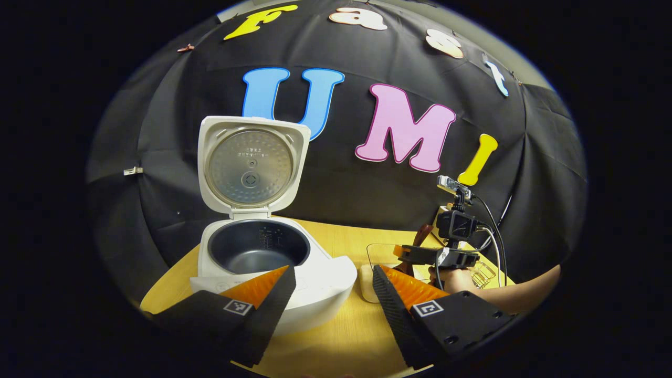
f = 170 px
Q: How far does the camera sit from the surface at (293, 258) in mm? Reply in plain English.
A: The surface at (293, 258) is at a depth of 372 mm.
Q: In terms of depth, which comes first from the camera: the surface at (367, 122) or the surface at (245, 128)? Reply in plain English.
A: Of the two, the surface at (367, 122) and the surface at (245, 128), the one nearest the camera is the surface at (245, 128).
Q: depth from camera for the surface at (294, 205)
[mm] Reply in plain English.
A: The surface at (294, 205) has a depth from the camera of 634 mm.
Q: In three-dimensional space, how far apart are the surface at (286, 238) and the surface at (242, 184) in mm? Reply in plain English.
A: The surface at (242, 184) lies at a distance from the surface at (286, 238) of about 177 mm.
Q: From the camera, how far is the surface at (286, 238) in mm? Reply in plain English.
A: The depth of the surface at (286, 238) is 380 mm.
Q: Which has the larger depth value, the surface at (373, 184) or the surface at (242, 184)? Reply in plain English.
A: For the surface at (373, 184) versus the surface at (242, 184), the deeper object is the surface at (373, 184).
